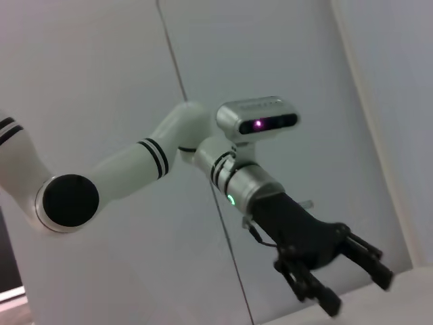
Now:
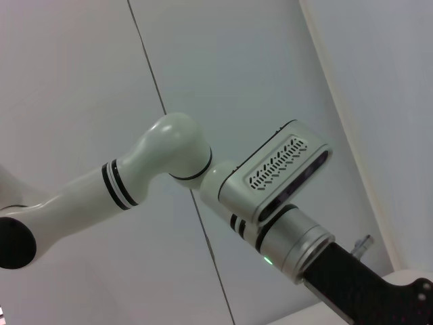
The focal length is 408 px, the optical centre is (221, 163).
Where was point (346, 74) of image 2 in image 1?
[372, 68]
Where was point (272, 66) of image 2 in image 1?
[296, 58]
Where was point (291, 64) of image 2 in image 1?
[316, 56]
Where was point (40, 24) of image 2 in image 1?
[67, 13]
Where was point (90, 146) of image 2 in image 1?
[114, 135]
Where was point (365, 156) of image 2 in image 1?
[389, 152]
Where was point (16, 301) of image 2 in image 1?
[39, 284]
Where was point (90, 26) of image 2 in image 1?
[116, 15]
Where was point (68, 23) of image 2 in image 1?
[94, 12]
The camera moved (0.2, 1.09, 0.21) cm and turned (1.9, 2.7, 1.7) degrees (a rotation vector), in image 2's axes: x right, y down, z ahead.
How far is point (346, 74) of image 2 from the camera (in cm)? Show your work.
In image 1: (372, 68)
Lens distortion: small
With the camera's turn undone = (372, 68) rotated by (-1.9, -2.7, -1.7) degrees = (347, 80)
Shift in y = 80 - 74 = 6 px, too small to triangulate
Depth by eye ~ 86.9 cm
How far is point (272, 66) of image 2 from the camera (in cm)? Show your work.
In image 1: (296, 58)
Lens distortion: small
With the camera's turn undone = (296, 58) rotated by (-1.9, -2.7, -1.7) degrees = (273, 71)
Shift in y = 71 - 66 = 5 px, too small to triangulate
Depth by eye ~ 89.6 cm
